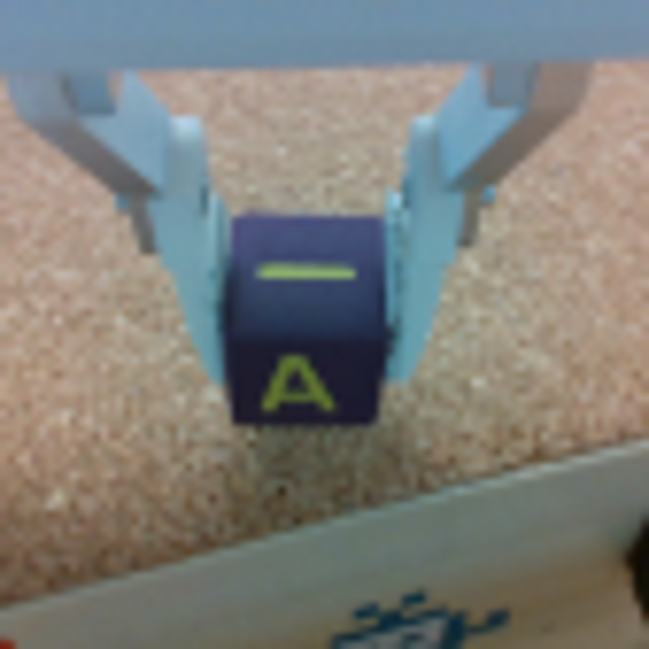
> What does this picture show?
A robot gripper is holding a dark purple block with yellow-green markings above a speckled tan surface.
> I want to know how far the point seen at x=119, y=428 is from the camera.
22.5 cm
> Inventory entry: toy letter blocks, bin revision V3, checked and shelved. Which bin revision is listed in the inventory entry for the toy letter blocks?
V3
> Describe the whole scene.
Two pale blue-grey gripper fingers reach down from the top and hold a dark block between them. Below is a speckled, tan, cork-like surface. Along the bottom is a pale strip, with part of a blue design visible at the edge of the photo.
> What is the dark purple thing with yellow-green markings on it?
A lettered block
